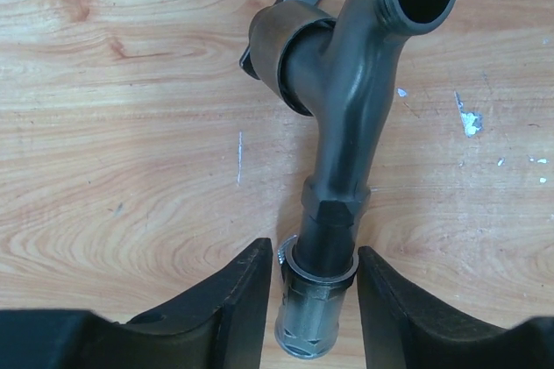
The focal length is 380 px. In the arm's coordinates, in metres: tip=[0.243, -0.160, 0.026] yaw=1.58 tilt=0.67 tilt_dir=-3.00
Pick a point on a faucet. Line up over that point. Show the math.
Faucet: pixel (323, 58)
Where the gripper would land: (313, 253)
Offset right in the image ≈ 0.007 m
Offset up in the image ≈ 0.065 m
Image right, in the arm's axes = (cos(yaw), sin(yaw)) = (cos(1.58), sin(1.58)) = (-0.009, 1.000)
Image up, in the arm's axes = (-sin(yaw), cos(yaw)) = (-1.000, -0.009)
Move = offset right × image right + offset up × image up = 0.007 × (-0.009, 1.000) + 0.065 × (-1.000, -0.009) = (-0.065, 0.006) m
Target = tip + move = (0.243, -0.160) + (-0.065, 0.006) = (0.178, -0.154) m
Length of the move = √((-0.065)² + 0.006²) = 0.065 m
Lined up before moving (within 0.02 m)? 0.065 ≥ 0.02, so no
